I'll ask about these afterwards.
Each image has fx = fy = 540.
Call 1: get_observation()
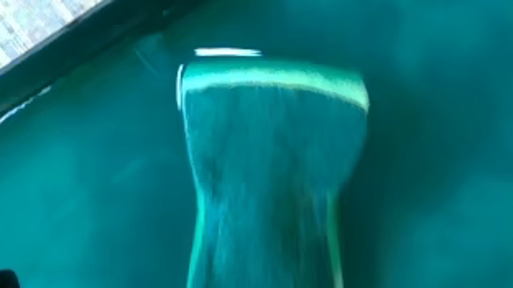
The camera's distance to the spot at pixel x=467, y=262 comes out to 19.2 cm.
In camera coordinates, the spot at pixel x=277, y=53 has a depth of 17.1 cm.
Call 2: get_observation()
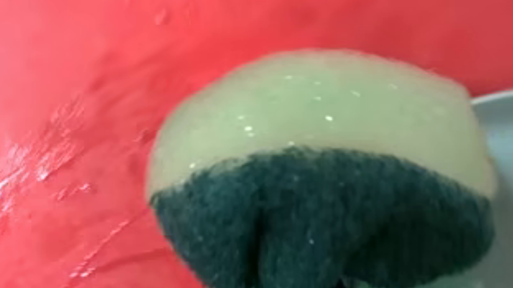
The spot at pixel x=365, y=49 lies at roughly 15.8 cm from the camera.
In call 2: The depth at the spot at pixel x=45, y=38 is 15.1 cm.
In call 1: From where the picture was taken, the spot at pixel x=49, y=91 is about 17.4 cm away.
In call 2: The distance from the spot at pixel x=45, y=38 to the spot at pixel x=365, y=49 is 9.2 cm.
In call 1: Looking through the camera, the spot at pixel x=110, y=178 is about 18.4 cm away.
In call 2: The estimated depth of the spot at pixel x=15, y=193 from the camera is 14.9 cm.
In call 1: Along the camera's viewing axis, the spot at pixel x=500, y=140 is 17.9 cm out.
